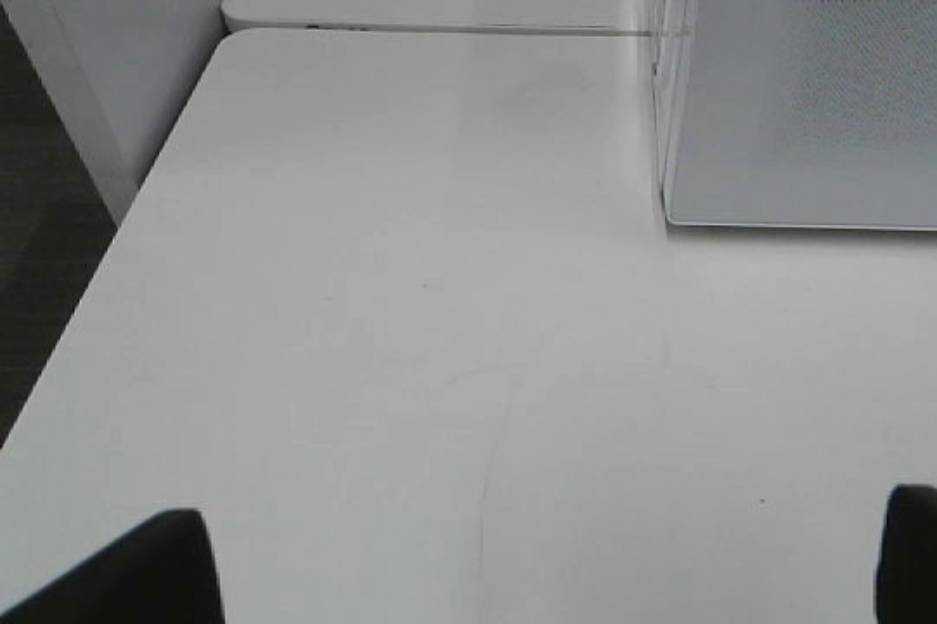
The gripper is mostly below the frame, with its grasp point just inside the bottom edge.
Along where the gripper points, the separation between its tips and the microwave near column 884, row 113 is 39.2 cm.
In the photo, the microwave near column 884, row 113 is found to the right of the gripper.
